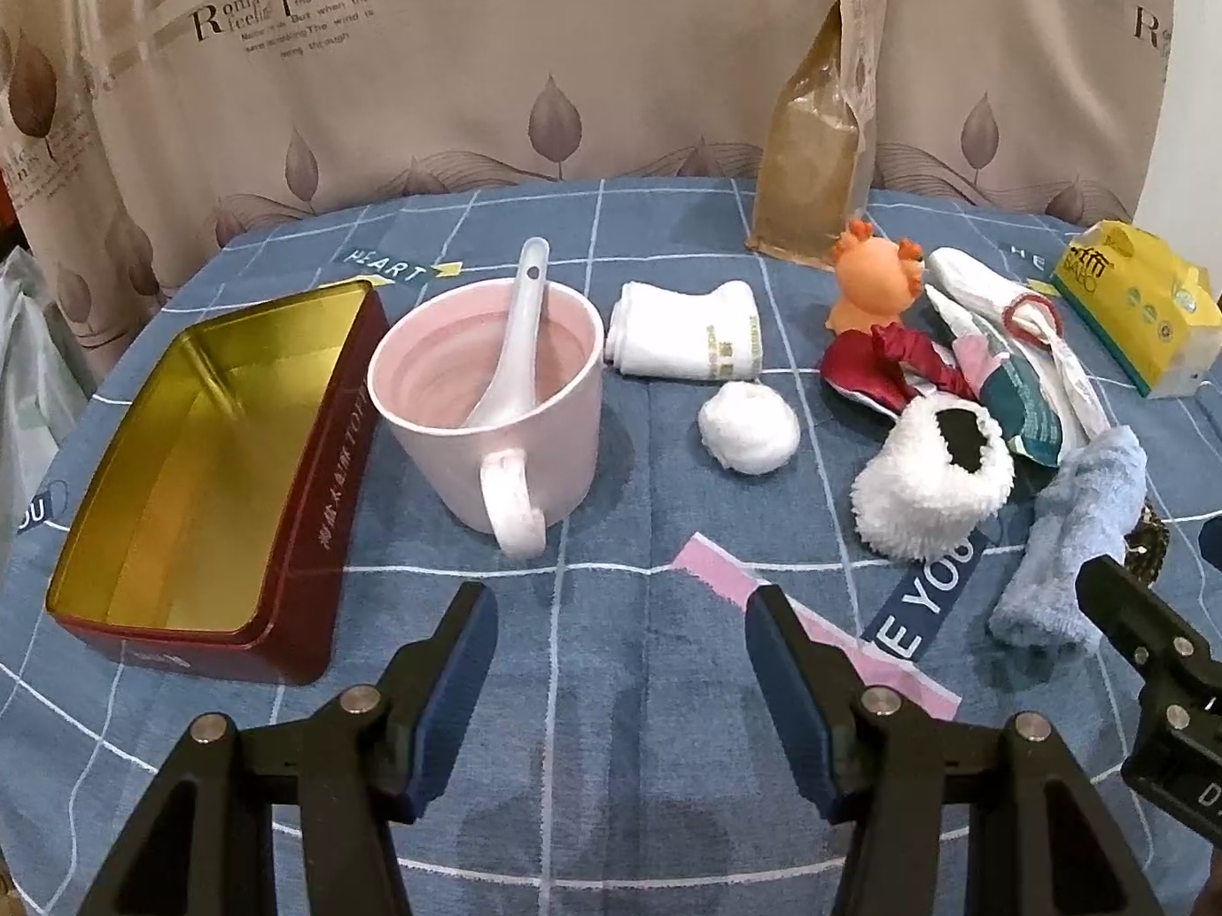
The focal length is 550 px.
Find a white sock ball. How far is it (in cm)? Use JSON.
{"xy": [749, 426], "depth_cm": 23.4}
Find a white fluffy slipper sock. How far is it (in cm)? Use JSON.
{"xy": [931, 486], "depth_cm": 19.0}
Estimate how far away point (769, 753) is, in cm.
16.4
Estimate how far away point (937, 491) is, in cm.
18.8
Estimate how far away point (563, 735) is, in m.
0.171
